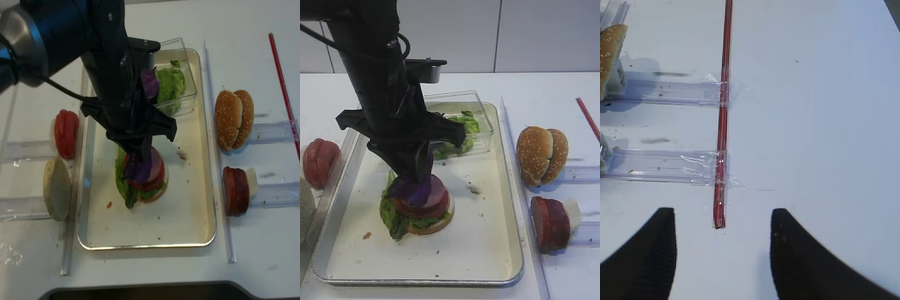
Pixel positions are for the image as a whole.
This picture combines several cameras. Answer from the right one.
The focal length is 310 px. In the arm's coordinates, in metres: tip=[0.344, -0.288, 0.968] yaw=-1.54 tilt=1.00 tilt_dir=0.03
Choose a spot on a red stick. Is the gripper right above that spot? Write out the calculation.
Red stick: pixel (724, 115)
Going straight down, the gripper lands at: (722, 295)
Offset right in the image: about 0.002 m
Offset up in the image: about 0.194 m
Image right, in the arm's axes = (cos(yaw), sin(yaw)) = (cos(-1.54), sin(-1.54)) = (0.031, -1.000)
Image up, in the arm's axes = (-sin(yaw), cos(yaw)) = (1.000, 0.031)
Move = offset right * image right + offset up * image up = 0.002 * (0.031, -1.000) + 0.194 * (1.000, 0.031) = (0.194, 0.004) m
Target = tip + move = (0.344, -0.288) + (0.194, 0.004) = (0.538, -0.284) m
Distance to move = sqrt(0.194^2 + 0.004^2) = 0.194 m
Lined up (within 0.02 m)? 0.194 >= 0.02, so no
